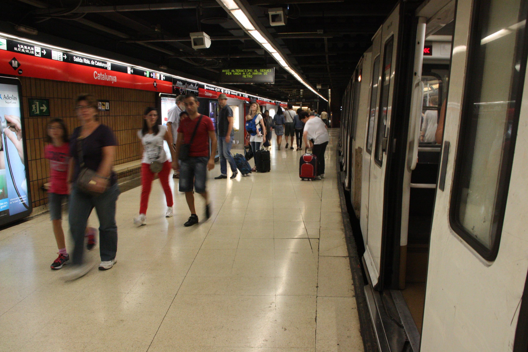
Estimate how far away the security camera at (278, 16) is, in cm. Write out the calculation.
Edges: (277, 7), (277, 25)
Real size: about 29.2 cm
Size in the image = 25 - 7 = 18 px
Focal length: about 380 px
Distance = focal length * real size / size in the image = 380 * 29.2 / 18 = 616.4 cm
